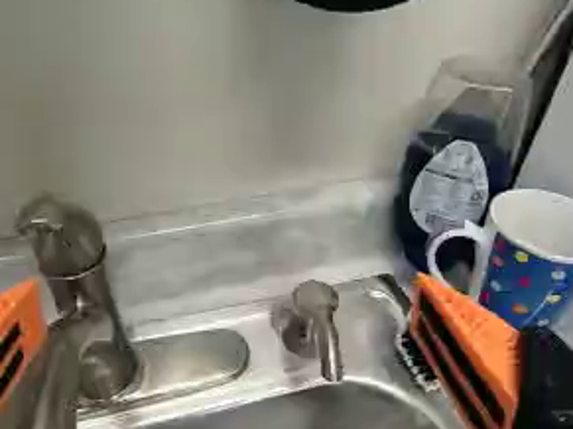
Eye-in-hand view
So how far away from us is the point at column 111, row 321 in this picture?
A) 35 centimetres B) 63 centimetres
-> A
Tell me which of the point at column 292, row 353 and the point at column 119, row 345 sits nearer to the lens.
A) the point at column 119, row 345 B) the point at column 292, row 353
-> A
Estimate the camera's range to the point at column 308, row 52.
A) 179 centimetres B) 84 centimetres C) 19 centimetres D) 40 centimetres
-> D
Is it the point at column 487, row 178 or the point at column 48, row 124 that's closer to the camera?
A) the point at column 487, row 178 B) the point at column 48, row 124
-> B
